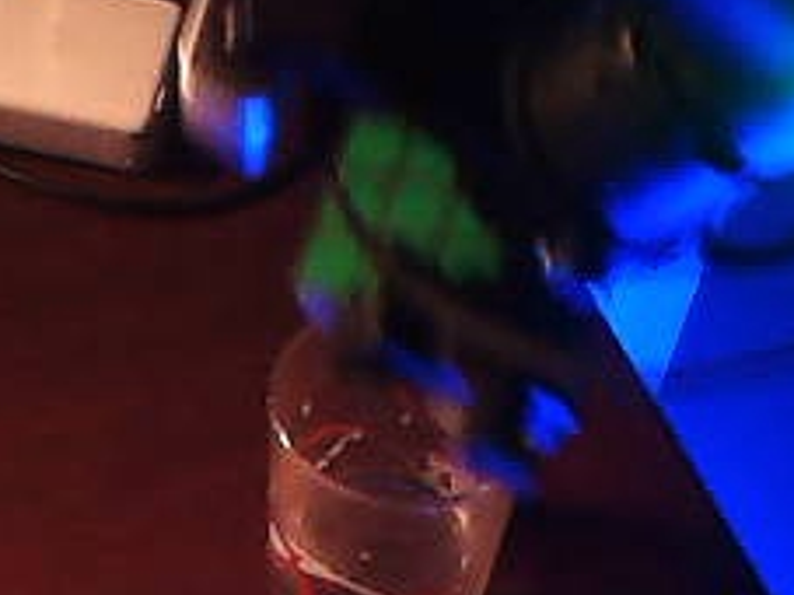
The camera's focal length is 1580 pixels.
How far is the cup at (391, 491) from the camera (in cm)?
46.7
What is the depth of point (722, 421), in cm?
166.6
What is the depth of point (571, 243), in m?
0.375
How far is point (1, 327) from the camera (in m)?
0.576
